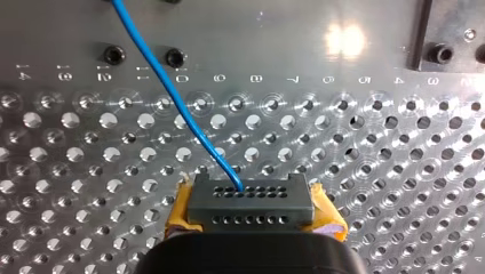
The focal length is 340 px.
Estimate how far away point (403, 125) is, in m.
0.20
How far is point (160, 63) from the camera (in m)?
0.18
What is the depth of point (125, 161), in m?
0.20
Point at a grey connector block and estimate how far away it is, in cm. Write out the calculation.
Location: (252, 198)
Edges: (188, 202), (310, 202)
Apparent size = 310 - 188 = 122 px
True size ≈ 4.0 cm
Distance from the camera = focal length * true size / apparent size = 340 * 4.0 / 122 = 11.1 cm
